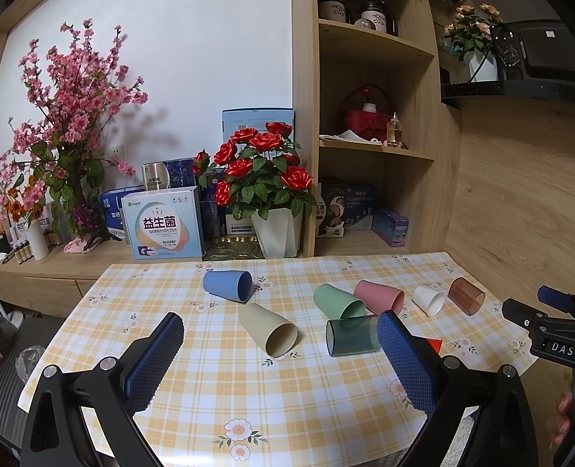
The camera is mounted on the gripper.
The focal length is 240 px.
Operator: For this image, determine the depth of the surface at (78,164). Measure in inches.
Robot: I'd say 28.4 in.
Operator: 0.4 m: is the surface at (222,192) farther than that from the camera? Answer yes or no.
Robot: Yes
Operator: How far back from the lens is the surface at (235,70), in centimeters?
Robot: Close to 81.6 cm.
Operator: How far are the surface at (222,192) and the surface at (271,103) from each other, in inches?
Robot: Roughly 20.0 in in a straight line.
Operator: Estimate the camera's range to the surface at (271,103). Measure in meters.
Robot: Approximately 0.889 m.
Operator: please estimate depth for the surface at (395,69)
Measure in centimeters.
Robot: Estimated at 77.1 cm.
